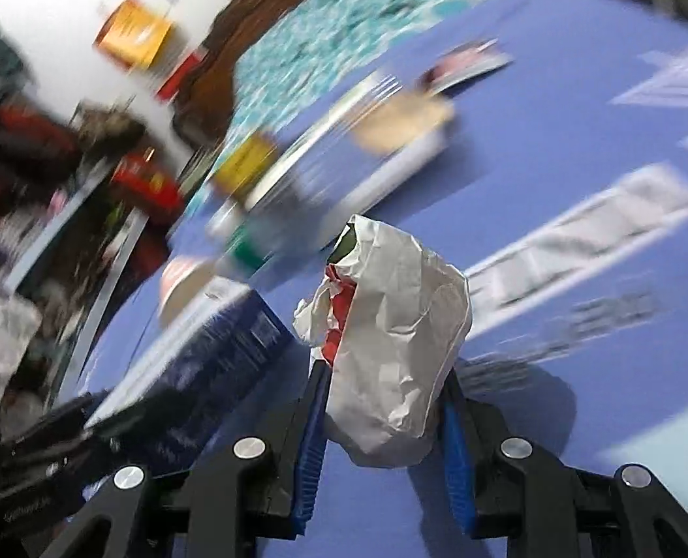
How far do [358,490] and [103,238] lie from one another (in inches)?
82.16

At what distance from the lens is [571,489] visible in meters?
0.059

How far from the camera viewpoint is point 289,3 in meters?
1.843

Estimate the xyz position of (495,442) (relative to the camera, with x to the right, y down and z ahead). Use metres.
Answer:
(0.032, 0.036, 0.078)

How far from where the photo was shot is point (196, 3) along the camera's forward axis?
71.15 inches

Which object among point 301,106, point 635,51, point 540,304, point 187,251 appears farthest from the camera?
point 301,106

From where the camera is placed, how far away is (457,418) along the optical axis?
3.44 inches

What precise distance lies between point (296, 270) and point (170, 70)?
2.315 m

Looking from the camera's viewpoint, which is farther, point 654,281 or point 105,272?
point 105,272

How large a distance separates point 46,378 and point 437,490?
4.723 feet

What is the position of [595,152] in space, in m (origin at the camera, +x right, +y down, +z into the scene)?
(0.125, -0.065, 0.167)

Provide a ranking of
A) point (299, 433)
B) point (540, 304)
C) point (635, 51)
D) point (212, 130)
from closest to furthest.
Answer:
point (299, 433)
point (540, 304)
point (635, 51)
point (212, 130)

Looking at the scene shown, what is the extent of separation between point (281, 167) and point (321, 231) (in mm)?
55

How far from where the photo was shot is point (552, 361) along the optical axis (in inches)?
5.04

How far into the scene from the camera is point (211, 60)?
1.990 m

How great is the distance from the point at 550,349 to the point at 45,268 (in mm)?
1914

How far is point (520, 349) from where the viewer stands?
0.140 meters

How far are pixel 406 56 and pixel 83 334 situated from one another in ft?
4.529

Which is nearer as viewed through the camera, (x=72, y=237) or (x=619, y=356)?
(x=619, y=356)

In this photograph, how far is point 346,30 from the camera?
1.233 meters

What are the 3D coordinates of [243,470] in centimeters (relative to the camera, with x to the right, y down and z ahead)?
(-2.1, 3.7, 7.2)

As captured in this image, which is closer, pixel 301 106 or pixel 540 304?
pixel 540 304

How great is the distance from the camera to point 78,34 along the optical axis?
170.6 centimetres
